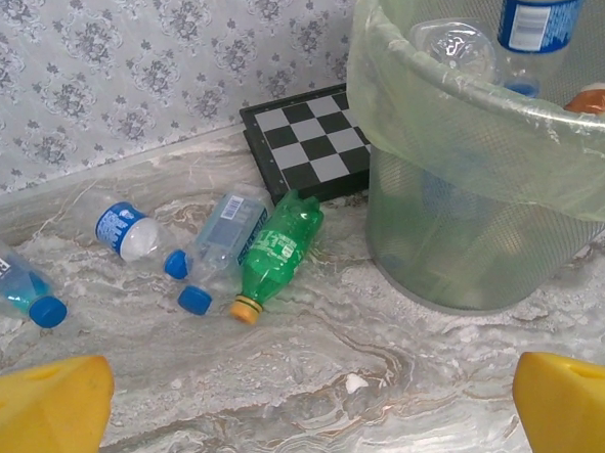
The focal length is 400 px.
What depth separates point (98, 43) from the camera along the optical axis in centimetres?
49.3

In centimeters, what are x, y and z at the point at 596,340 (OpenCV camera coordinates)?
(30.8, 11.9, 41.4)

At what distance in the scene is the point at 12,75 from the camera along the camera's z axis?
0.481 metres

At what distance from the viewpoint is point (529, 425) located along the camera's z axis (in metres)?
0.087

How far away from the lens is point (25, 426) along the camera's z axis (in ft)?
0.221

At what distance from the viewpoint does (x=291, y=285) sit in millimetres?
465

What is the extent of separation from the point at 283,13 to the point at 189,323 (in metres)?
0.433

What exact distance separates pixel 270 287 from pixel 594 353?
34.0 cm

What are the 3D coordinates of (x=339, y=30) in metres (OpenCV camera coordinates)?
(0.057, -0.302, 0.614)

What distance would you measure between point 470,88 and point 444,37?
6.2 cm

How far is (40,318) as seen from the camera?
1.357ft

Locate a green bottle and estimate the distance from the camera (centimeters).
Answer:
(278, 248), 42.5 centimeters

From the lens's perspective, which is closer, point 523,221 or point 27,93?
point 523,221

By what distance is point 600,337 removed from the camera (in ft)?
1.362

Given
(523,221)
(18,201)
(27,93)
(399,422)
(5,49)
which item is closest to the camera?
(523,221)

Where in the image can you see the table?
(402, 390)

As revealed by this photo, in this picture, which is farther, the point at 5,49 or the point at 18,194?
the point at 18,194

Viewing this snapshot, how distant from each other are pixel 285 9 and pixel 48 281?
464 mm

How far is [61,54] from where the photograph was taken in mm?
487
